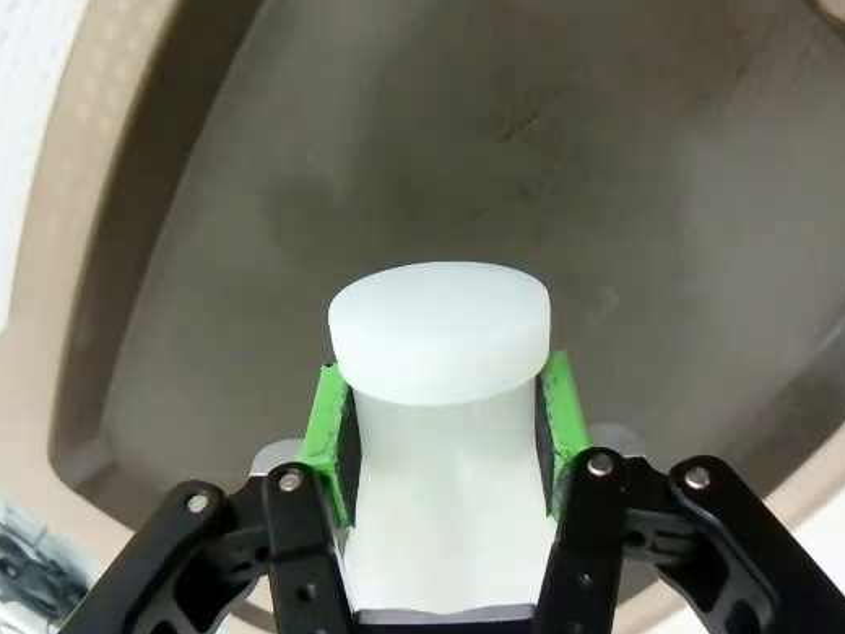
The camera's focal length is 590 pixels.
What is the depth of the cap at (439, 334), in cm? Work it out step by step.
Real span ≈ 5.0 cm
Endpoints: (330, 334), (550, 334)
Span in the image = 550 − 330 = 220 px
Distance = focal length × real span ÷ span in the image = 590 × 5.0 ÷ 220 = 13.4 cm
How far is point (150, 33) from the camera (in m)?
0.185
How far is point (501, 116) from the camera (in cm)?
18.6
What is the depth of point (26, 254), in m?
0.231
